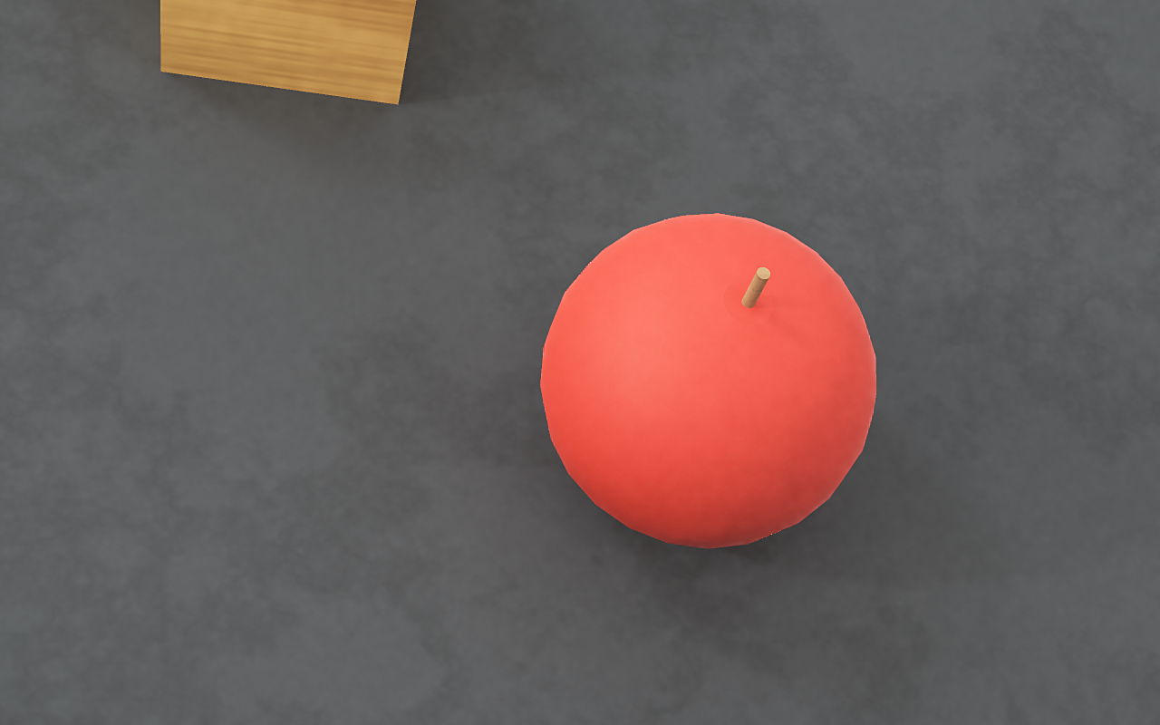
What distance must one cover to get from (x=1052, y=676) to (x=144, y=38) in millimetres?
240

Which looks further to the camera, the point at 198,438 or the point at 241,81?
the point at 241,81

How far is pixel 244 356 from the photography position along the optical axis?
382 mm

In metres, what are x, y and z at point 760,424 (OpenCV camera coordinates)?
(0.032, 0.011, 0.335)

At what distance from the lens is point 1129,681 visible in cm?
38.4

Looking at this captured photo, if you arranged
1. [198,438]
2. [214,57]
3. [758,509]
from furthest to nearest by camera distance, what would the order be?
1. [214,57]
2. [198,438]
3. [758,509]

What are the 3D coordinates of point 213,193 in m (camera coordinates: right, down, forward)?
(-0.079, -0.036, 0.400)

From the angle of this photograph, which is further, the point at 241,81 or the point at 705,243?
the point at 241,81

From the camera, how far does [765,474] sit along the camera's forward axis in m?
0.339

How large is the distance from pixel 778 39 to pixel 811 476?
146 millimetres

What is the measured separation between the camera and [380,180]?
1.342 feet

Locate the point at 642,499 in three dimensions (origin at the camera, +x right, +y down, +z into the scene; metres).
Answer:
(0.012, 0.025, 0.344)

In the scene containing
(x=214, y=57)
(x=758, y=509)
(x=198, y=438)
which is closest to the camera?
(x=758, y=509)

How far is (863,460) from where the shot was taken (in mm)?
398

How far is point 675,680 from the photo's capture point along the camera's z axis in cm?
36.6

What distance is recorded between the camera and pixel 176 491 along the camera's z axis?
1.197 feet

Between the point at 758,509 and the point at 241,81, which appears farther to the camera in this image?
the point at 241,81

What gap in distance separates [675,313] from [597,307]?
0.053ft

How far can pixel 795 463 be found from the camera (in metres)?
0.340

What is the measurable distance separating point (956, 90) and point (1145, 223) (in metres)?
0.055

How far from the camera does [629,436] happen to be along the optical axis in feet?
1.110

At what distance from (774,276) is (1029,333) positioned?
10.3 centimetres

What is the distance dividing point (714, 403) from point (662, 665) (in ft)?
0.205
